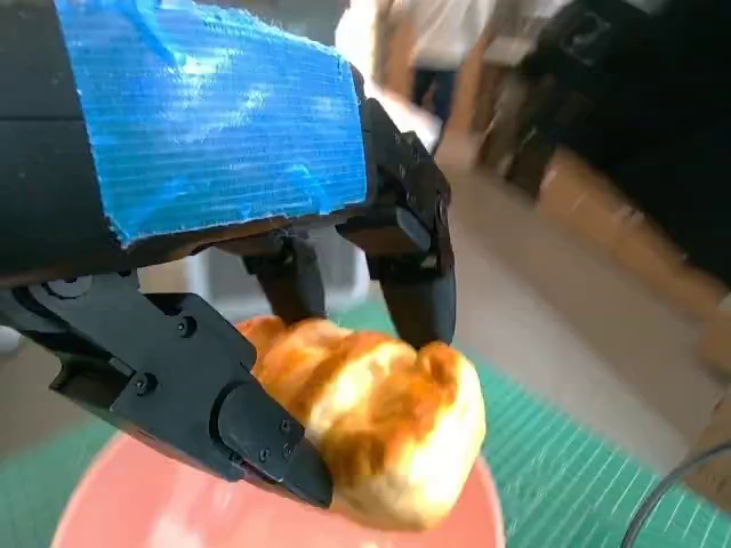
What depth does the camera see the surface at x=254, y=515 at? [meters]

0.253

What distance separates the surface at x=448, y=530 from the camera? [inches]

8.9

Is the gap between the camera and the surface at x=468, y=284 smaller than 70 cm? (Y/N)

N

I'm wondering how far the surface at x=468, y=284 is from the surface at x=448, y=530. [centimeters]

160.2

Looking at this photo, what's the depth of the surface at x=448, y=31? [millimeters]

2083

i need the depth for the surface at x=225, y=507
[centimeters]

24.7

